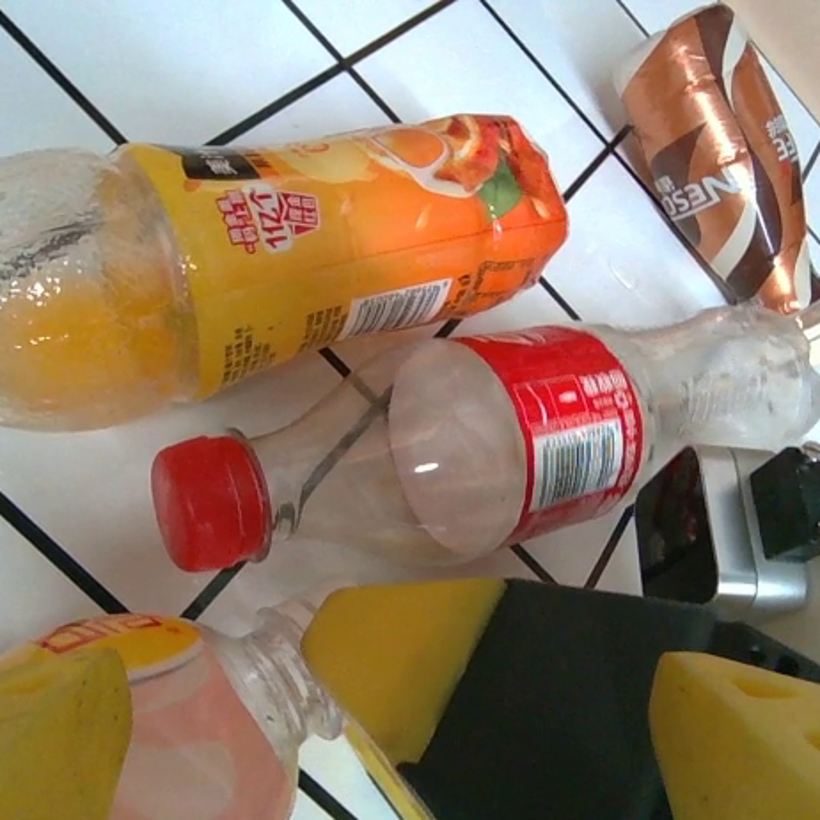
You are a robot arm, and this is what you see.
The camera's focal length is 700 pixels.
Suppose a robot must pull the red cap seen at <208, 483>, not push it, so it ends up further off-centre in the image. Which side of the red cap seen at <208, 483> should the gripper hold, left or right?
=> left
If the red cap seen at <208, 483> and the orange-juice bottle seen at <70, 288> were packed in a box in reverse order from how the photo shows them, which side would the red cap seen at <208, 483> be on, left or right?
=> left
